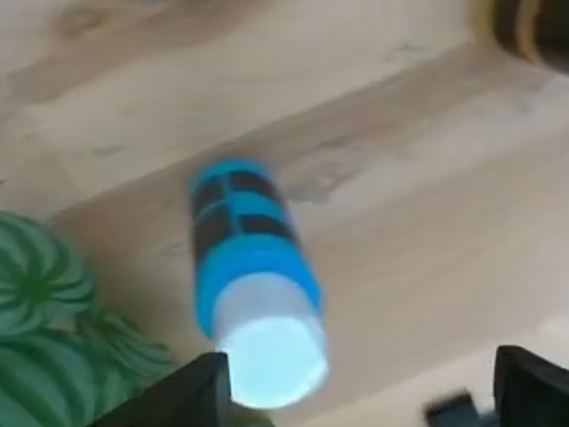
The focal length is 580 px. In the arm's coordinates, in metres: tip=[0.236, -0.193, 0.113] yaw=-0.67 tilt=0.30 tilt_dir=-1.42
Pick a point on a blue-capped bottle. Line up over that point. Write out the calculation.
Blue-capped bottle: pixel (249, 280)
Spot straight below the gripper: (287, 210)
Gap right in the image ≈ -0.016 m
Gap up in the image ≈ -0.004 m
Image right, in the arm's axes = (cos(yaw), sin(yaw)) = (cos(-0.67), sin(-0.67)) = (0.784, -0.621)
Image up, in the arm's axes = (-sin(yaw), cos(yaw)) = (0.621, 0.784)
Move = gap right * image right + gap up * image up = -0.016 * (0.784, -0.621) + (-0.004) * (0.621, 0.784) = (-0.015, 0.007) m
Goal = tip + move = (0.236, -0.193) + (-0.015, 0.007) = (0.221, -0.186) m
Length of the move = sqrt((-0.015)^2 + 0.007^2) = 0.017 m
Lined up before moving (within 0.02 m)? 0.017 < 0.02, so yes
